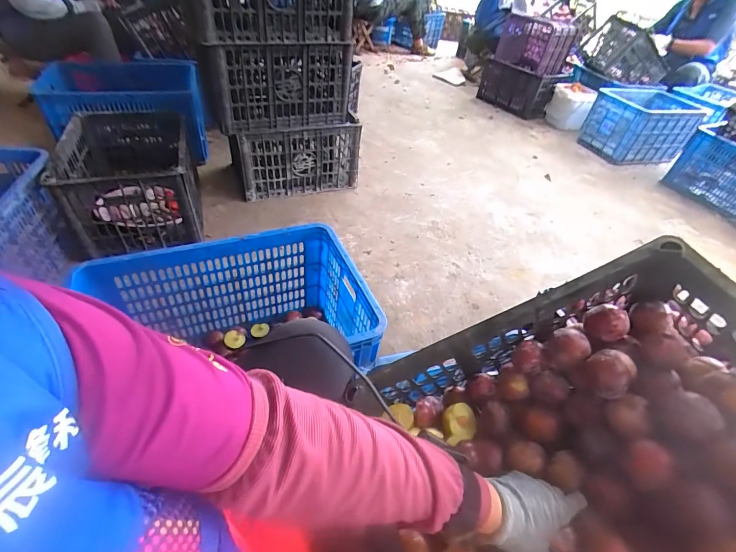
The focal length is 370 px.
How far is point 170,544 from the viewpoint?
0.231 metres

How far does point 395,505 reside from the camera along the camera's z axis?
1.086 ft

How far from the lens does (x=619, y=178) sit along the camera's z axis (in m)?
1.615

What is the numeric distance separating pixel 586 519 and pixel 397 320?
0.801m

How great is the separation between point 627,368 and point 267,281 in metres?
0.757

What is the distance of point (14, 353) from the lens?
15.7cm

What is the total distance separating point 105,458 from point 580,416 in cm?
54.1

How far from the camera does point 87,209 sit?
3.307 ft

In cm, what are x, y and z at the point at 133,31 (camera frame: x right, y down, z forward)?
(-92.4, -96.6, 147.1)

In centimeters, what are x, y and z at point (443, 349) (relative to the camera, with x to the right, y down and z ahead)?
(10.6, 10.3, 52.5)

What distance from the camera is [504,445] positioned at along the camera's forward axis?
54.7 centimetres

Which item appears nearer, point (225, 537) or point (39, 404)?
point (39, 404)

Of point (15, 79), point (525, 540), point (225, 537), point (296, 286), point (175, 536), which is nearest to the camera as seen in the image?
point (175, 536)

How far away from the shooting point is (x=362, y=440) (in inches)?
12.67

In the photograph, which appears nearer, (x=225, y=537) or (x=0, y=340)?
(x=0, y=340)

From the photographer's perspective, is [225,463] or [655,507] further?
[655,507]

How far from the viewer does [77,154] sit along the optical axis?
1.084m

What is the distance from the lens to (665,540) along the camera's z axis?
1.316 feet

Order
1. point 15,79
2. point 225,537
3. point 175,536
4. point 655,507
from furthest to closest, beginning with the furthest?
point 15,79
point 655,507
point 225,537
point 175,536

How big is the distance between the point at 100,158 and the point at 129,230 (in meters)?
0.373

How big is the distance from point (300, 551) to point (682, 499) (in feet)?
1.473

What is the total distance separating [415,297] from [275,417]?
98.8 centimetres

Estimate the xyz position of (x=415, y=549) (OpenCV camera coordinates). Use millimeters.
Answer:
(54, 315, 429)
